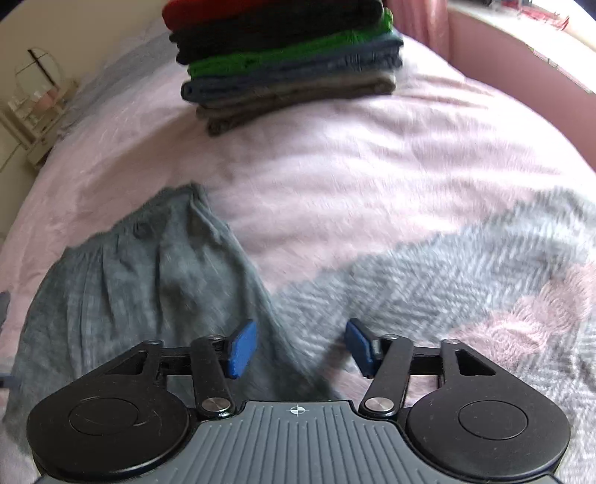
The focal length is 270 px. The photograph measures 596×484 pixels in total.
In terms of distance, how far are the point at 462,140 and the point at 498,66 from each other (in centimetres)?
111.5

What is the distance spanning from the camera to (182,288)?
0.724 ft

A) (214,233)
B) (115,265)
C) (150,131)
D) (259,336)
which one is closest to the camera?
(259,336)

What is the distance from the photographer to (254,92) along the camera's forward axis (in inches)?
12.75

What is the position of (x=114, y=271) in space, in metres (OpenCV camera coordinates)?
(-0.208, 0.010, 0.274)

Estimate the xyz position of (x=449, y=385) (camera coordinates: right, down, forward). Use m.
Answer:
(0.040, 0.032, 0.062)

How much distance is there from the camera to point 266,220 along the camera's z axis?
0.237m

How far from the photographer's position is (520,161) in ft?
0.589

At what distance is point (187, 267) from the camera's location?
9.14 inches

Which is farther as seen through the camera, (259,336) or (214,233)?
(214,233)

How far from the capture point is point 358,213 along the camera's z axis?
20.9 centimetres

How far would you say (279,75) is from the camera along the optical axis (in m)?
0.303

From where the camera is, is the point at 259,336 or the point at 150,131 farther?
the point at 150,131

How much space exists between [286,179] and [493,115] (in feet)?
0.792

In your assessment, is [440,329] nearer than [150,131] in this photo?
Yes

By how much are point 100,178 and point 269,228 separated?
47.0 centimetres

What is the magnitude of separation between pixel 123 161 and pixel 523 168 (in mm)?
619

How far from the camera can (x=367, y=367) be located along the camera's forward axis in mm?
97

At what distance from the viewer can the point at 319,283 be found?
18.7 cm

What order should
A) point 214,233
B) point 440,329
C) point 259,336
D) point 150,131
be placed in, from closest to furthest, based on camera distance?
point 440,329
point 259,336
point 214,233
point 150,131

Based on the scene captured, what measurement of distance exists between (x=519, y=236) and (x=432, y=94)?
0.214 metres

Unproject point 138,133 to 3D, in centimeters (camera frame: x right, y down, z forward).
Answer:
(-35.2, -28.8, 50.4)

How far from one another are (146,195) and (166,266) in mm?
188
